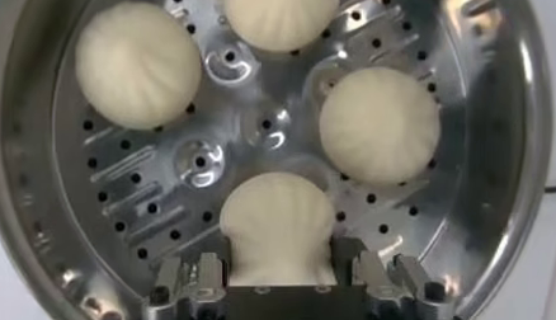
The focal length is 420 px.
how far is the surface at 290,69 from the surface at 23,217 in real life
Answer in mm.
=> 181 mm
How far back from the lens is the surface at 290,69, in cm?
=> 28.0 cm
